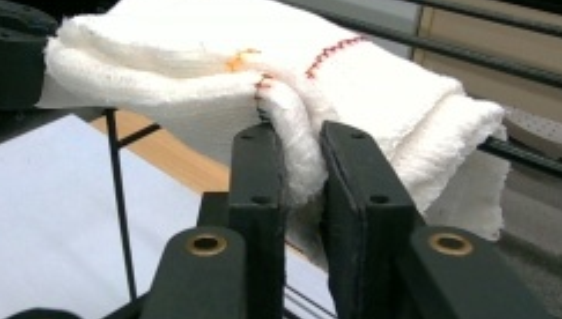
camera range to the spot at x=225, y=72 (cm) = 11.9
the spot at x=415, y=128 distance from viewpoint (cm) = 10.1
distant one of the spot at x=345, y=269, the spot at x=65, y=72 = spot at x=65, y=72
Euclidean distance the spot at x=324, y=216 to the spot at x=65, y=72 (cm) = 9.2
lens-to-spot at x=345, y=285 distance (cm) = 8.3
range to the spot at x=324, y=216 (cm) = 9.4
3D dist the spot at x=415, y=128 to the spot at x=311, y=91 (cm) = 2.2
